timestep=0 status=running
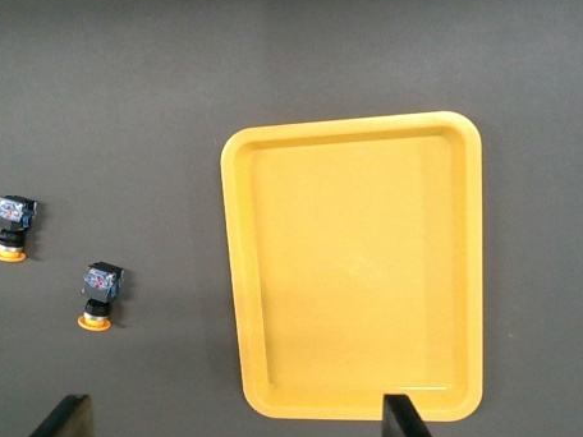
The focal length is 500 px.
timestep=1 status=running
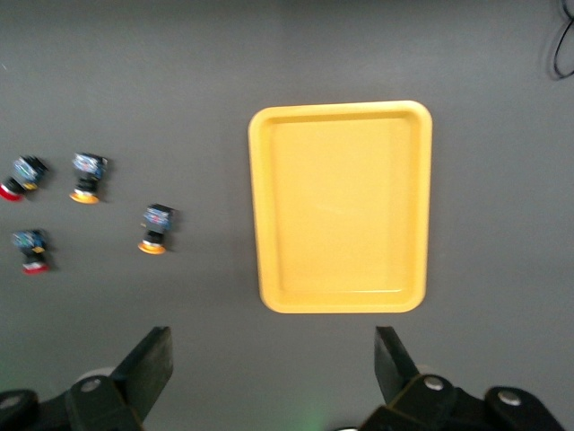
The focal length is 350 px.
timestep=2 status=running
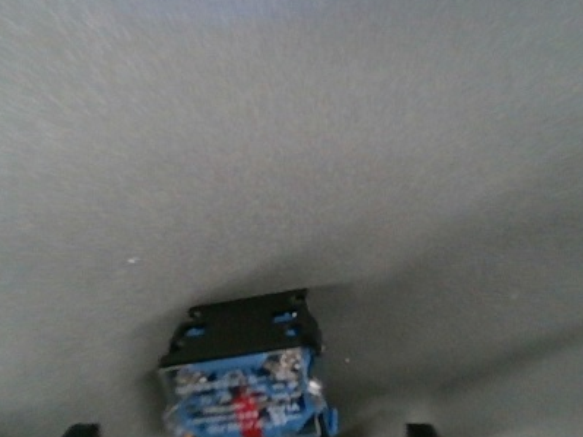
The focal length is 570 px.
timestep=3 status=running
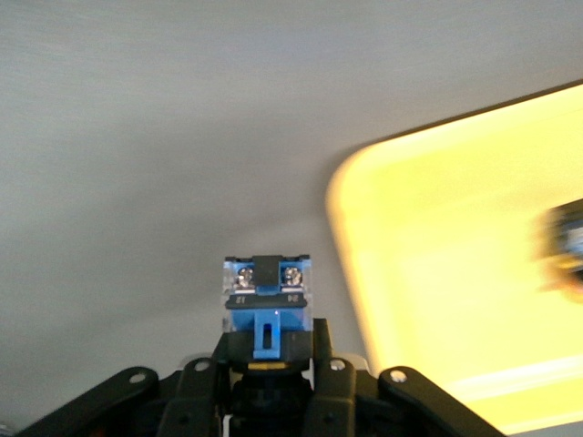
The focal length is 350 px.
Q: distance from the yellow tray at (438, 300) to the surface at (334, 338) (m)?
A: Straight line: 0.098 meters.
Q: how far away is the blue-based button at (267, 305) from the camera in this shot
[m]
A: About 0.118 meters from the camera.
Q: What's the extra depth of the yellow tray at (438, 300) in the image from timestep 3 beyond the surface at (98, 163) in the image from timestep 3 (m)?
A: About 0.059 meters.
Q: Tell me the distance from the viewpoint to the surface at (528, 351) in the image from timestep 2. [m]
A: Its depth is about 0.151 meters.
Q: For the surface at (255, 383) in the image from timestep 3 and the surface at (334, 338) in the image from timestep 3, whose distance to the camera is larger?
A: I'd go with the surface at (334, 338) in the image from timestep 3.
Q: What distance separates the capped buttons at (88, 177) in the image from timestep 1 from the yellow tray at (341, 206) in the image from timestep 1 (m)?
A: Approximately 0.417 meters.
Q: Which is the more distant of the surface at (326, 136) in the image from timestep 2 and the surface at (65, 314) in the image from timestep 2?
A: The surface at (65, 314) in the image from timestep 2, it's more distant.
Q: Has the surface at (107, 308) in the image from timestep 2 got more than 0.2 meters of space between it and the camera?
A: nope
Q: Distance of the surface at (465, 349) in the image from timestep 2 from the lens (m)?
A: 0.152 meters, roughly.
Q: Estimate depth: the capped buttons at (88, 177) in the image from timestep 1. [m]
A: 0.566 meters or so.
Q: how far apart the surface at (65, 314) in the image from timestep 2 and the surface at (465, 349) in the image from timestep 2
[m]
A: Around 0.111 meters.
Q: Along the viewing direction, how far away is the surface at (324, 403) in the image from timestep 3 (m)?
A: Estimated at 0.090 meters.
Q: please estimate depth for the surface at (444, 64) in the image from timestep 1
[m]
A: The camera is 0.501 meters from the surface at (444, 64) in the image from timestep 1.
